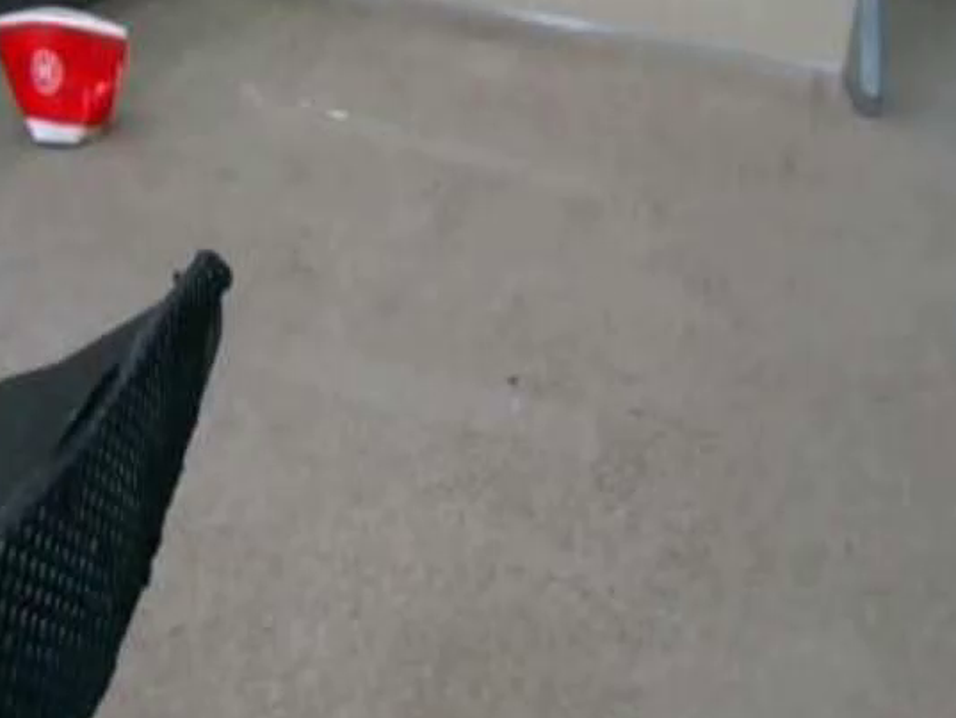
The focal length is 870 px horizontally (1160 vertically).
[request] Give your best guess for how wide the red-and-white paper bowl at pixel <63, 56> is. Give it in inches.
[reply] 5.0 inches
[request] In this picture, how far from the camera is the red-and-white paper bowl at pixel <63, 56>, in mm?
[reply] 944 millimetres
